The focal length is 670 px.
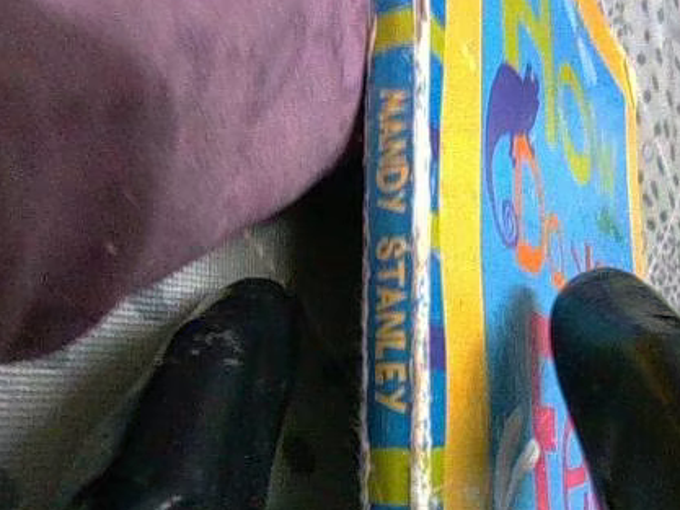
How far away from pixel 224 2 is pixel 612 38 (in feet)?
0.656

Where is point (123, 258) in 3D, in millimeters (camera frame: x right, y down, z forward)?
(-20, 0, 63)

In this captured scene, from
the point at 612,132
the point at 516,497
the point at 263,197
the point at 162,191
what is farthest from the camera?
the point at 612,132

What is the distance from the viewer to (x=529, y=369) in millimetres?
119

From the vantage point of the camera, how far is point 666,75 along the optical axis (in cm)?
28.9

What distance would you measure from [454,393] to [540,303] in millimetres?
48

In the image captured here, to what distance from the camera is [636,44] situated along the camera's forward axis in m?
0.267

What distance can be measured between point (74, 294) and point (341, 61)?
0.159ft

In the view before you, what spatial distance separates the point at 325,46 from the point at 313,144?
1.3 centimetres

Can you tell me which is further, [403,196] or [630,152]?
[630,152]

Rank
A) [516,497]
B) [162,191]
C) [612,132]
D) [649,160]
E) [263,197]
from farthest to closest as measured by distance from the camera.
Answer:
[649,160] > [612,132] > [516,497] > [263,197] > [162,191]

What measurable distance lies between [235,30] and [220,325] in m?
0.034

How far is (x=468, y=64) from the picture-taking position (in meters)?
0.112

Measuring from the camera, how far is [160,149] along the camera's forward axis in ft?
0.203

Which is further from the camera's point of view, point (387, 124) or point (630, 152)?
point (630, 152)

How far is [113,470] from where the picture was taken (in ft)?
0.203

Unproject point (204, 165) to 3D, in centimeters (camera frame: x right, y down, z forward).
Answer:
(-1.4, -0.9, 6.9)

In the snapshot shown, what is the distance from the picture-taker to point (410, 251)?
8.5 cm

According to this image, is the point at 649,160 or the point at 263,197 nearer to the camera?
the point at 263,197

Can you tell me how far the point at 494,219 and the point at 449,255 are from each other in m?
0.023

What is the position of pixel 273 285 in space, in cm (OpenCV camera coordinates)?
(-1.0, 0.5, 9.8)

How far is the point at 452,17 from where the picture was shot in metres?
0.107

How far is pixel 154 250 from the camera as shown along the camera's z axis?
0.067 m
